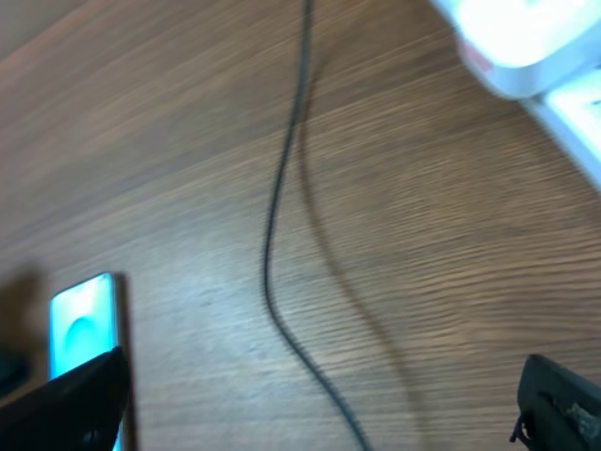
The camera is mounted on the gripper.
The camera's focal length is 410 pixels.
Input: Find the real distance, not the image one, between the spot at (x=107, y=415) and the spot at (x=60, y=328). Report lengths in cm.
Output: 25.9 centimetres
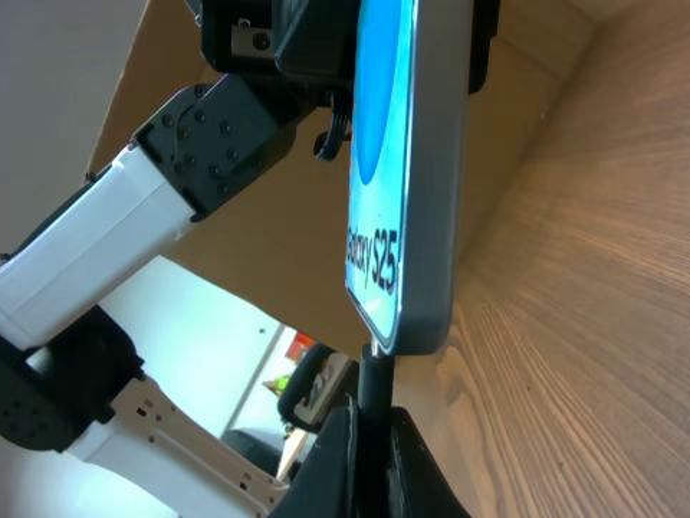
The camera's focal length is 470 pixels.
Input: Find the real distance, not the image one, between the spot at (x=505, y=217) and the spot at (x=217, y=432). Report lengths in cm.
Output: 223.4 centimetres
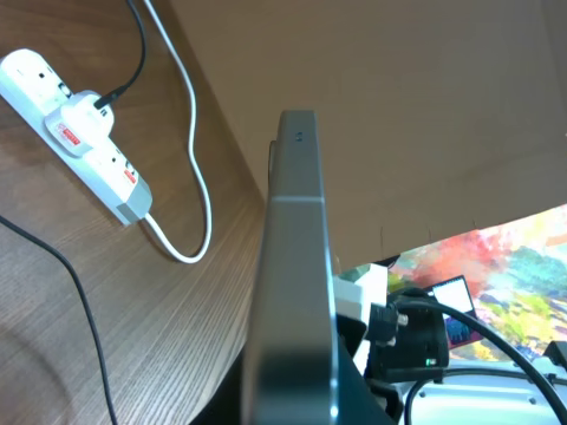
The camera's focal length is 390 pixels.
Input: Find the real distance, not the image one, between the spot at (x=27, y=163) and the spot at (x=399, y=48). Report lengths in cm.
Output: 65.8 centimetres
